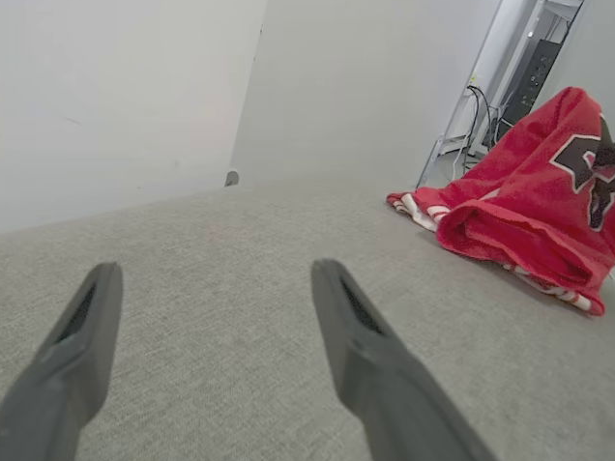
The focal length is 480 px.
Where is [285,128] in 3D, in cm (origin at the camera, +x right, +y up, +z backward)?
(-3.4, 16.0, -73.0)

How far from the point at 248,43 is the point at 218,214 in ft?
1.056

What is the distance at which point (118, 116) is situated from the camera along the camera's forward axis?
1.471 ft

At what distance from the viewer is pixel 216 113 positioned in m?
0.571

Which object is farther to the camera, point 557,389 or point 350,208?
point 350,208

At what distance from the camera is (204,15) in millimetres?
487

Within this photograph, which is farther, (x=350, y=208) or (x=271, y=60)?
(x=271, y=60)

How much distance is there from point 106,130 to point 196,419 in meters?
0.357

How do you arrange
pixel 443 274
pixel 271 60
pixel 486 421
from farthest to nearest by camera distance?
pixel 271 60, pixel 443 274, pixel 486 421

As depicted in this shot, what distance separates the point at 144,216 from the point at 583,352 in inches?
10.93

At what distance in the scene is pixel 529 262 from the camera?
1.253 feet

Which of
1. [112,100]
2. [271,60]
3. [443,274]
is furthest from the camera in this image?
[271,60]

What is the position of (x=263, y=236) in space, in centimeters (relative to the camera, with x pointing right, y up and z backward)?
(-3.0, -0.3, -31.9)

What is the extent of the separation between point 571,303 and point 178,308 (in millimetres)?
275

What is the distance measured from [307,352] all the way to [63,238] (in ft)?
0.499

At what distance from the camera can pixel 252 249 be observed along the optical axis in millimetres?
298

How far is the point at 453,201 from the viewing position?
0.446 meters

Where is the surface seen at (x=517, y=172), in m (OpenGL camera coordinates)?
(0.169, 0.049, -0.419)

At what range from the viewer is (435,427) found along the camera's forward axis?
7.0 cm

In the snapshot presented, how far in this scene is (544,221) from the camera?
39.7 centimetres

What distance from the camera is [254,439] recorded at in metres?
0.177

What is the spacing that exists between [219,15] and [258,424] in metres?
0.458

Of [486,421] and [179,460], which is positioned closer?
[179,460]
